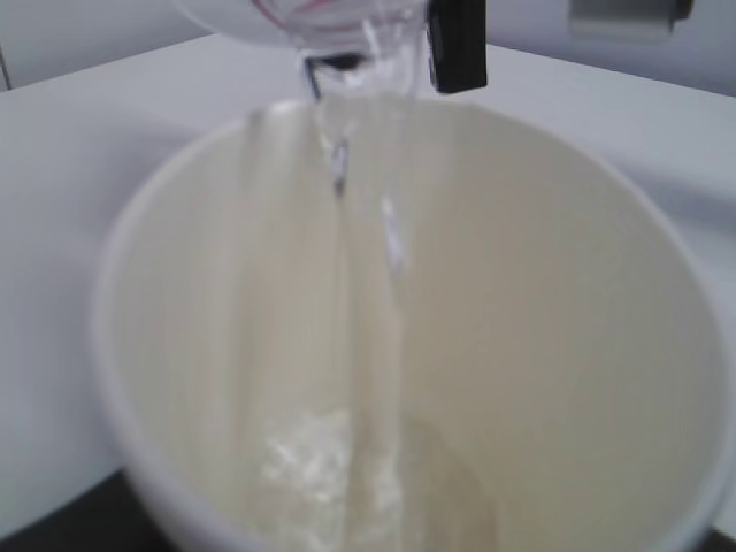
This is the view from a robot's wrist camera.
Work out whether the point at column 702, row 90 or the point at column 730, row 154 is the more distant one. -> The point at column 702, row 90.
I'd like the distance from the camera to the point at column 570, row 53. Round it. -> Around 25 inches.
in the picture how much farther away the point at column 675, row 115 is than the point at column 104, row 198
Round it. -> Around 8 inches.
What's the distance to the point at column 209, row 37 from the camera position? Round it. -> Around 22 inches.
Work out how far the point at column 24, row 426 is from the camera's viewpoint. Round it. -> Around 7 inches.
